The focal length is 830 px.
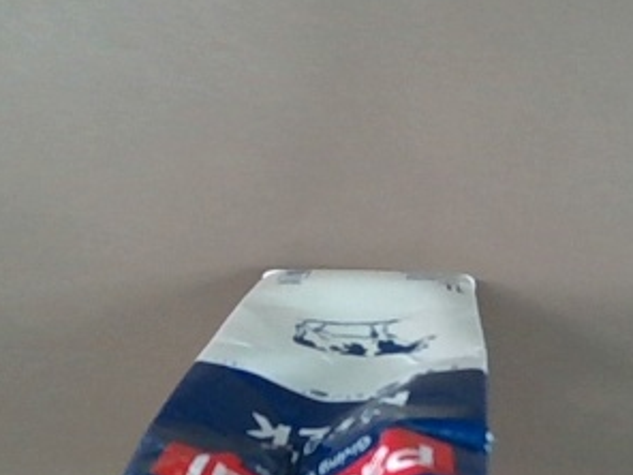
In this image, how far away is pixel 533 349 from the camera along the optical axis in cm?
30.9

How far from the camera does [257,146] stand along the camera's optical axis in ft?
1.019

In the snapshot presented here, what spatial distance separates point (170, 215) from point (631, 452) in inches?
7.87

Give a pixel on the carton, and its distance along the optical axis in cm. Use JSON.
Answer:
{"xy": [311, 458], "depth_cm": 14.9}

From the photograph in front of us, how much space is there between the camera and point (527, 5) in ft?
0.975

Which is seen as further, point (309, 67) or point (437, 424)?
point (309, 67)

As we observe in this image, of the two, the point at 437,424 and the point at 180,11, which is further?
the point at 180,11

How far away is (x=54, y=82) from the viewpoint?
1.032ft

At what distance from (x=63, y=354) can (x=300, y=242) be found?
0.103 metres

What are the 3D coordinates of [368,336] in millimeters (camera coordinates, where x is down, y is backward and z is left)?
(29, -234, -15)

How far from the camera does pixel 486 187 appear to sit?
0.305 meters

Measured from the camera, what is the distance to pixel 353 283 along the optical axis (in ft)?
0.950

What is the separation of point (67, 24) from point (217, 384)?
0.594 feet

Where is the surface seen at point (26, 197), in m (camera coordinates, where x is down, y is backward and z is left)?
(-0.014, -0.320, 0.108)

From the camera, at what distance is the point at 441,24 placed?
30.0 cm

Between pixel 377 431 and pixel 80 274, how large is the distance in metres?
0.200

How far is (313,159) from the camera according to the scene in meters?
0.309
